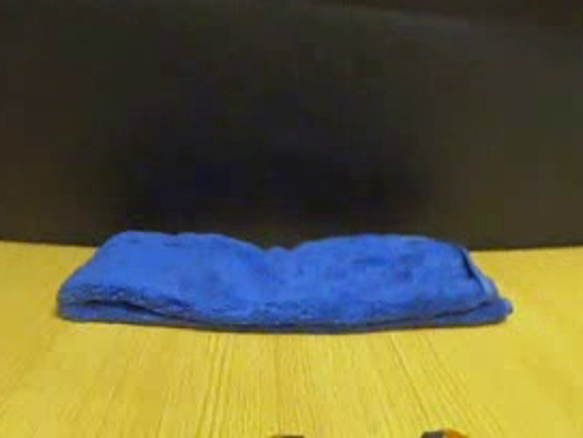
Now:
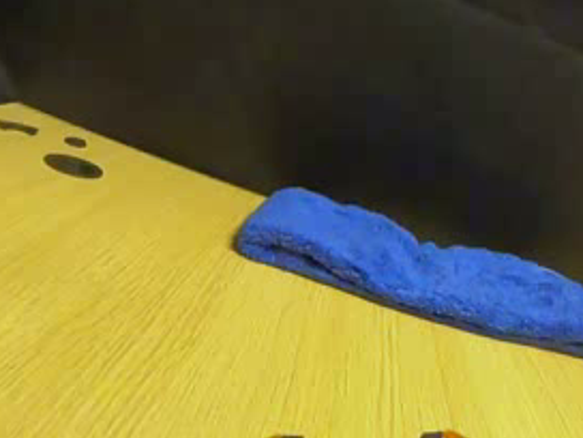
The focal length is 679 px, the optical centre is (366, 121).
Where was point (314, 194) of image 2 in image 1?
[143, 233]
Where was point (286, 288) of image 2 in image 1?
[108, 342]
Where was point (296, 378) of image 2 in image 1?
[104, 436]
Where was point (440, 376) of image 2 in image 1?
[278, 392]
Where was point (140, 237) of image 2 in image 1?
out of view
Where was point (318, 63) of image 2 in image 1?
[93, 99]
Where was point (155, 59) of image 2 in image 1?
out of view
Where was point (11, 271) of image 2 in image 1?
out of view
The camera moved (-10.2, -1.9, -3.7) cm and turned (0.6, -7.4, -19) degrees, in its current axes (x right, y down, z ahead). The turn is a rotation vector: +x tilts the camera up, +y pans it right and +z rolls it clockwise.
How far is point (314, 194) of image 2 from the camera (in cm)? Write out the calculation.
In image 1: (143, 233)
Lens distortion: too large to triangulate
Depth ≈ 64.7 cm
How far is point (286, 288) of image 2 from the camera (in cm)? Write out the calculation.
In image 1: (108, 342)
Lens distortion: too large to triangulate
Depth ≈ 45.7 cm
